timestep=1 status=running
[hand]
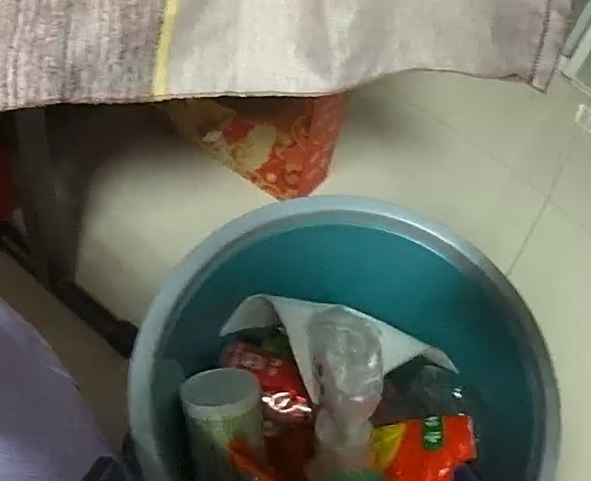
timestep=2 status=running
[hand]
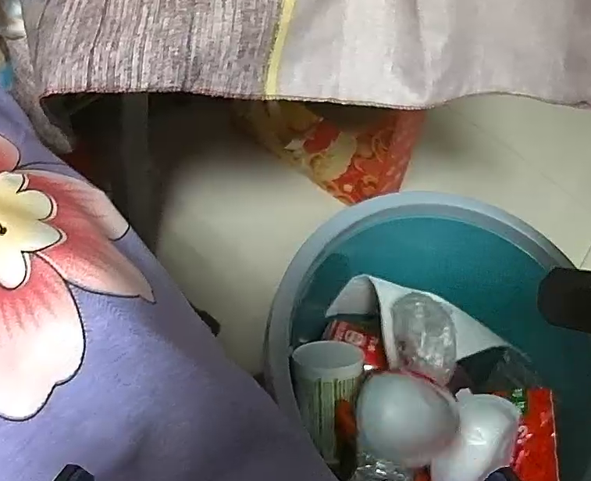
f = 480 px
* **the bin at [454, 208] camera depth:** 31.7cm.
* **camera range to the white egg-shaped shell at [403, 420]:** 24.1cm.
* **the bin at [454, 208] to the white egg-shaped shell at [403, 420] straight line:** 15.0cm.
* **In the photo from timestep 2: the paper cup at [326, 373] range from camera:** 29.5cm.
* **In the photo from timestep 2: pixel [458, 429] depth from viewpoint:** 25.0cm.
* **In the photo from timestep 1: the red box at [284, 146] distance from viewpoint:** 73.0cm.
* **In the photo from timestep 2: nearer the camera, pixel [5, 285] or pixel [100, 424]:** Pixel [100, 424].
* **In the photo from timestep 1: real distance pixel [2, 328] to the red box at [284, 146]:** 58.1cm.
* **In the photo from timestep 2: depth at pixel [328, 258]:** 29.6cm.
